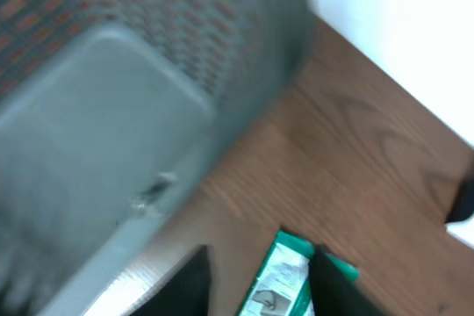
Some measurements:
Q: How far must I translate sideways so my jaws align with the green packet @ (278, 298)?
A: right by 1.1 inches
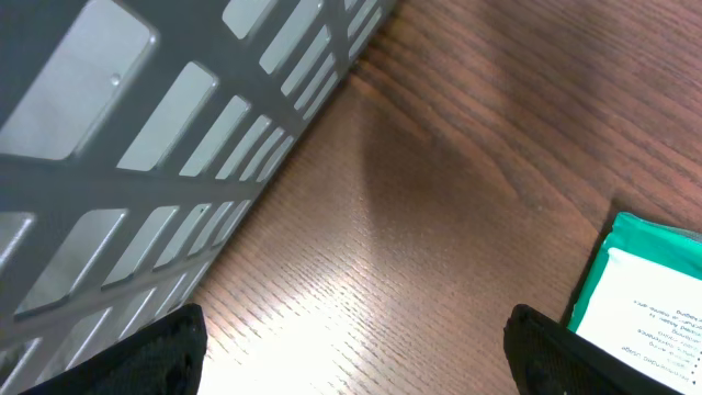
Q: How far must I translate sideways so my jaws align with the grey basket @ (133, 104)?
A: left by 1.9 inches
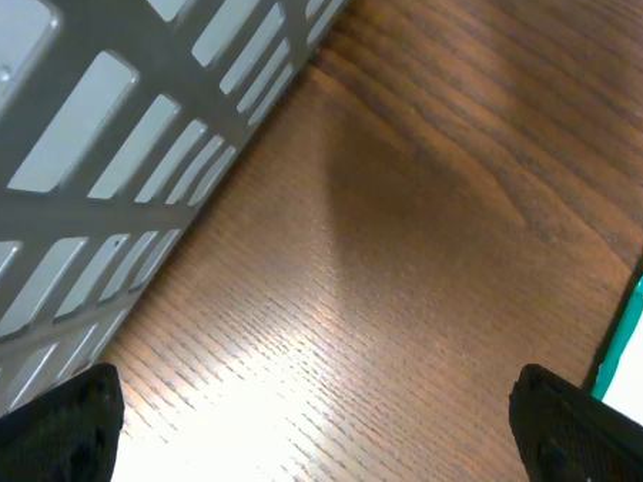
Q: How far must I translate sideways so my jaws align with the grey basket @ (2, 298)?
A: left by 2.9 inches
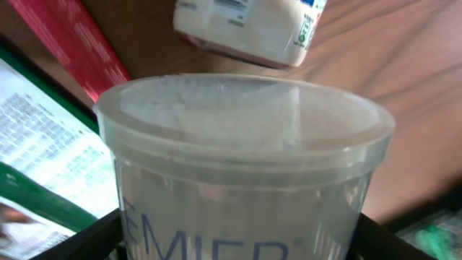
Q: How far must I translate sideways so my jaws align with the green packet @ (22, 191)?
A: left by 5.3 inches
